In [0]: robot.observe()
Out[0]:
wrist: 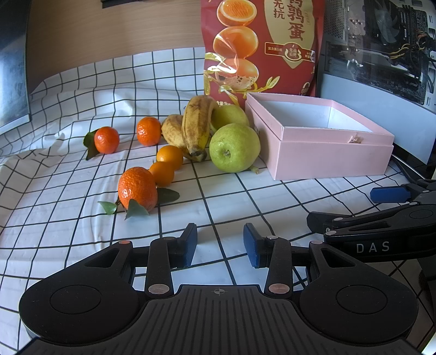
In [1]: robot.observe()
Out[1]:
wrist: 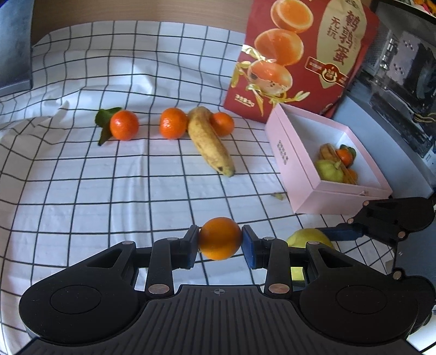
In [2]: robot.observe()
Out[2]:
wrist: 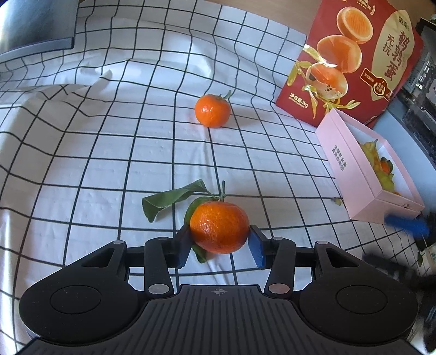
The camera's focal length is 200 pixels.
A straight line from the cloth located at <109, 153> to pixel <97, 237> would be 10 centimeters long.
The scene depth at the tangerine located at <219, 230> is 13 centimeters.
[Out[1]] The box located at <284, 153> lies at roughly 31 centimeters from the camera.
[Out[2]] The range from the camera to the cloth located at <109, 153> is 20 centimeters.
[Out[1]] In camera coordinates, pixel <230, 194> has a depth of 26 centimeters.
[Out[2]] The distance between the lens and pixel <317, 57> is 29 centimeters.
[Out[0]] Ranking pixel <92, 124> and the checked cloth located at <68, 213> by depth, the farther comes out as pixel <92, 124>.
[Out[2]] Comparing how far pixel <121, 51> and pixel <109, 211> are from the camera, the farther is pixel <121, 51>.
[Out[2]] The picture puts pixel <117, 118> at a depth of 24 centimeters.
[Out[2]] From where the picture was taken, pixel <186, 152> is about 23 centimeters away.
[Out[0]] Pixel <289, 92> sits 37 centimeters from the camera.
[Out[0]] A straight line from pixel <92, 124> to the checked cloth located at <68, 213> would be 23 centimeters long.
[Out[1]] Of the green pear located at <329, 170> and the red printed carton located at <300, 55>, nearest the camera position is the green pear.
